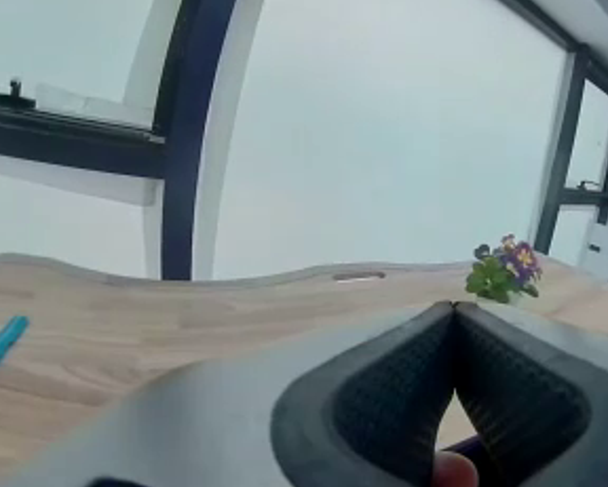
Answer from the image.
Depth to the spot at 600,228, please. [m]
0.971 m
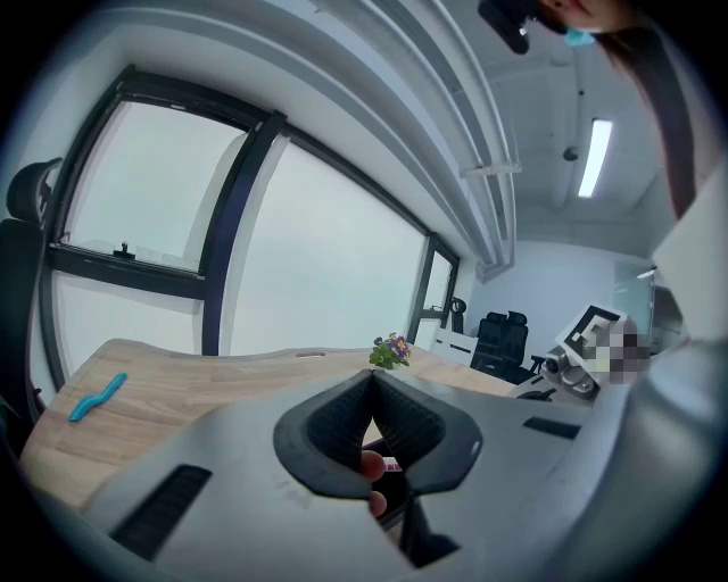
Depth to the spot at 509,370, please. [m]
1.617 m
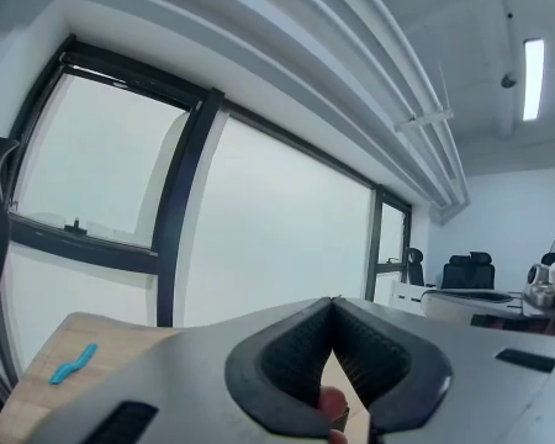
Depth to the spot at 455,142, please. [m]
2.277 m
